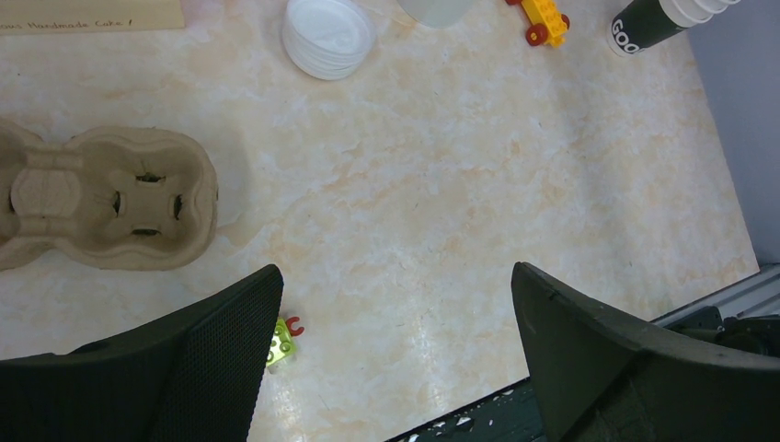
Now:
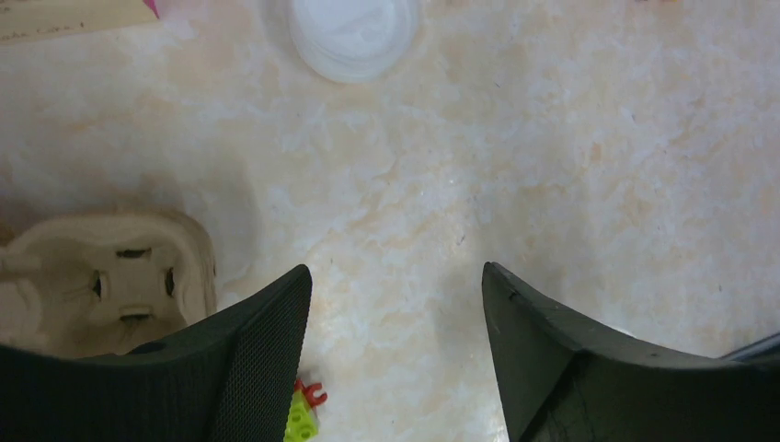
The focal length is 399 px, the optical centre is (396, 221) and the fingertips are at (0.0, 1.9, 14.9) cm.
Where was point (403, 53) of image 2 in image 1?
[364, 63]
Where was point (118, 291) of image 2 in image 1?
[132, 210]
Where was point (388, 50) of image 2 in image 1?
[357, 52]
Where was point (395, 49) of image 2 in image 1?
[360, 53]
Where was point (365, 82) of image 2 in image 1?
[337, 80]
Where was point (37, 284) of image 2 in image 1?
[79, 178]
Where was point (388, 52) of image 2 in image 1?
[357, 53]
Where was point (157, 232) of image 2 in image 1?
[186, 148]
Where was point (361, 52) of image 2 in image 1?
[338, 50]
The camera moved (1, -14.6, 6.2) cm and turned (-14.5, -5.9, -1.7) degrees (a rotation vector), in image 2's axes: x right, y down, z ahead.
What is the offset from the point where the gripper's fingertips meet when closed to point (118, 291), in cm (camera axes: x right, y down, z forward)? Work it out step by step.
Same point in image 1: (132, 210)
Lens distortion: small
Corrected for the turn = (132, 210) rotated by (14.5, 5.9, 1.7) degrees = (180, 103)
Parallax in y = 103 - 291 = -188 px
Pixels from centre = 103 - 221 = -118 px
Depth = (focal length * move down - pixels from centre * move ahead) / parallax = (399 * (-14.6) - (-118) * 6.2) / (-188) = (-5825.4 - (-731.6)) / (-188) = -5093.8 / (-188) = 27.1 cm
Right of the camera: about -19.2 cm
Down from the camera: about 4.8 cm
Offset = (right, down, depth) - fingertips = (-19.2, 4.8, 27.1) - (0.0, 1.9, 14.9) = (-19.2, 2.9, 12.2) cm
If I closed now, would that point be between the fingertips? no
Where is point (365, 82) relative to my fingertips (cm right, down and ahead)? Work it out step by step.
Same point in image 1: (337, 80)
Lens distortion: small
Corrected for the turn = (337, 80) rotated by (14.5, 5.9, 1.7) degrees = (380, -47)
Parallax in y = -47 - 82 = -129 px
Pixels from centre = -47 - 221 = -268 px
Depth = (focal length * move down - pixels from centre * move ahead) / parallax = (399 * (-14.6) - (-268) * 6.2) / (-129) = (-5825.4 - (-1661.6)) / (-129) = -4163.8 / (-129) = 32.3 cm
Right of the camera = (x - centre x) * depth / focal length = (365 - 396) * 32.3 / 399 = -2.5 cm
Down from the camera = (y - centre y) * depth / focal length = (82 - 221) * 32.3 / 399 = -11.3 cm
Offset = (right, down, depth) - fingertips = (-2.5, -11.3, 32.3) - (0.0, 1.9, 14.9) = (-2.5, -13.2, 17.4) cm
If I closed now, would that point be between the fingertips? no
